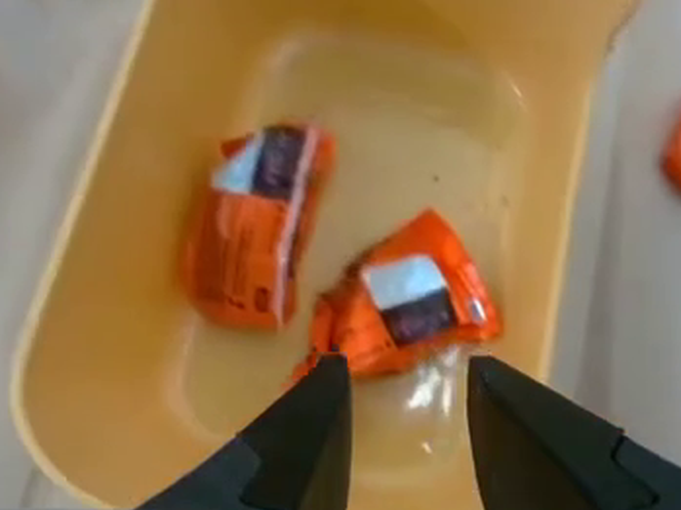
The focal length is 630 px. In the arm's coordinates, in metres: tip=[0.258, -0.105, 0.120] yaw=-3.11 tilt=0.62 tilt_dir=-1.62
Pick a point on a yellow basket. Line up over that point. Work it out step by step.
Yellow basket: at (414, 42)
Spot straight below the gripper: (364, 416)
Gap right in the image ~ 0.022 m
Gap up in the image ~ 0.148 m
Image right, in the arm's axes = (cos(yaw), sin(yaw)) = (cos(-3.11), sin(-3.11)) = (-1.000, -0.032)
Image up, in the arm's axes = (-sin(yaw), cos(yaw)) = (0.032, -1.000)
Move = gap right * image right + gap up * image up = 0.022 * (-1.000, -0.032) + 0.148 * (0.032, -1.000) = (-0.017, -0.149) m
Goal = tip + move = (0.258, -0.105) + (-0.017, -0.149) = (0.241, -0.254) m
Length of the move = sqrt((-0.017)**2 + (-0.149)**2) = 0.150 m
Lined up before moving (within 0.02 m)? 0.150 >= 0.02, so no
